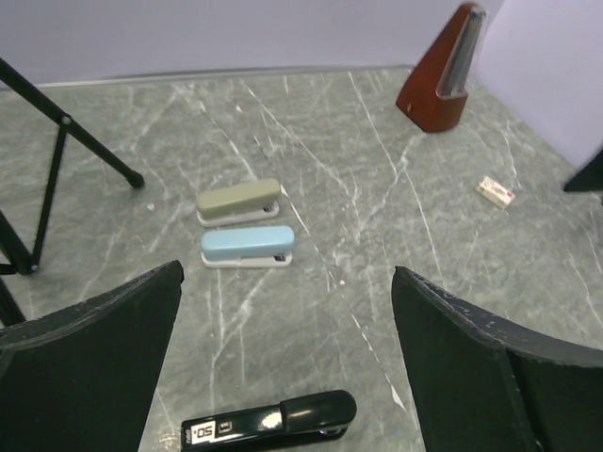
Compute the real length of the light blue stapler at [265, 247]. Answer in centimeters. approximately 10.3 cm
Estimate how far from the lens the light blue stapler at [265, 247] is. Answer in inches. approximately 16.1 in
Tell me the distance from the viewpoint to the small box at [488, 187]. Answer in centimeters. approximately 60.1 cm
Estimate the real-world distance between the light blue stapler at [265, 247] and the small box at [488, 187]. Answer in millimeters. approximately 406 mm
